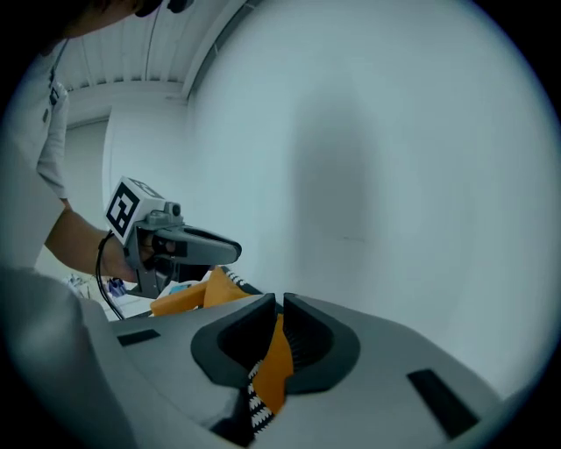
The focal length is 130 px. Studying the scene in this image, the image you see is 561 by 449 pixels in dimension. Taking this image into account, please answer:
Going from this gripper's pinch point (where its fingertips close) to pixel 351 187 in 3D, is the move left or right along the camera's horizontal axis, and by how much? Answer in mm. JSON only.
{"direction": "right", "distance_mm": 179}

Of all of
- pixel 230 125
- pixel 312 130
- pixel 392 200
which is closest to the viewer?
pixel 392 200

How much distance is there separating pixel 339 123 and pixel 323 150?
0.273ft

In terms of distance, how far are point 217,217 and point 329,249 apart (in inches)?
31.16

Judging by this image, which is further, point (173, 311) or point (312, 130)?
point (173, 311)

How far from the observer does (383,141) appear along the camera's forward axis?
0.707 ft

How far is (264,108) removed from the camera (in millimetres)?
428

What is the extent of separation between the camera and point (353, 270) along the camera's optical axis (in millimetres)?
321

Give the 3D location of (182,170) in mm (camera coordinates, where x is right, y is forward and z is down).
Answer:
(-1171, 1293, -691)

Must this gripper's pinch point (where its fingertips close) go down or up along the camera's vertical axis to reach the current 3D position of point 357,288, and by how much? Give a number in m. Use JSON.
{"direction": "down", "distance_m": 0.116}

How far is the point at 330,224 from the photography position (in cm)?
34.8

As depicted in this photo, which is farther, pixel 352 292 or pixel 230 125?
pixel 230 125

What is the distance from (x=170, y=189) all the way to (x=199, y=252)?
1.657 metres

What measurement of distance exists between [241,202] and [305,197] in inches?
14.57

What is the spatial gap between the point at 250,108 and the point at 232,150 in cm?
23.3

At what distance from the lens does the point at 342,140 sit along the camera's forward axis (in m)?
0.279

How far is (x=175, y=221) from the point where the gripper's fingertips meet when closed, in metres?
0.174

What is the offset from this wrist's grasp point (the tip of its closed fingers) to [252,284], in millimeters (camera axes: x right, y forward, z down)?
(-150, 600, 267)

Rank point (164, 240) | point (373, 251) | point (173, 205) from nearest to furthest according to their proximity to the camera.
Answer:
point (164, 240)
point (173, 205)
point (373, 251)

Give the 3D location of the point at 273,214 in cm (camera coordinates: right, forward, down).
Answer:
(-2.6, 49.9, -5.3)

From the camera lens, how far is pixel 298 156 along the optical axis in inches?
14.85

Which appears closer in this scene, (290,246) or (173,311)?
(290,246)

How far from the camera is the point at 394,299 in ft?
0.813

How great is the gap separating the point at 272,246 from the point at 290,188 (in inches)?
9.73

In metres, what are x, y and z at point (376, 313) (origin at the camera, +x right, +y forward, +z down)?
(0.269, 0.284, 0.240)

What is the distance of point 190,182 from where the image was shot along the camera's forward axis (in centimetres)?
132.5

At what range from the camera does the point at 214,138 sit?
0.776 meters
